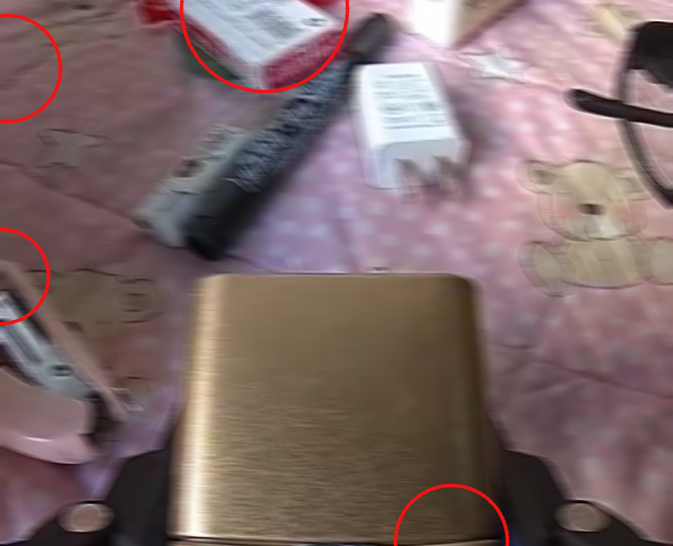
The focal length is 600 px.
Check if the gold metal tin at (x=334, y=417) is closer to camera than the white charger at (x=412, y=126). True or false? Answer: True
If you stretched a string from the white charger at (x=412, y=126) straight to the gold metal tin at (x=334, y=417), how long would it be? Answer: 13.0 cm
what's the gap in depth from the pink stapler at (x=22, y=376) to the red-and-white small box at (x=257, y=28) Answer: 6.3 cm
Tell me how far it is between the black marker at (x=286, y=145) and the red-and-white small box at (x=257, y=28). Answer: 5.2 cm
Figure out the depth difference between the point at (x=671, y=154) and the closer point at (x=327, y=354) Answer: 12.7 cm
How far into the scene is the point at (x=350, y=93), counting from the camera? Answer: 22.5 cm
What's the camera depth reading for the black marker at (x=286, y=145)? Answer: 19.8 cm
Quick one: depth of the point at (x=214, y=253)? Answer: 18.0 cm
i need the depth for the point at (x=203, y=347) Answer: 8.6 cm
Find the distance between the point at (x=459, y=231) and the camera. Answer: 19.1 cm
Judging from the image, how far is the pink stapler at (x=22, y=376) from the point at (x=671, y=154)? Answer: 24.4 cm
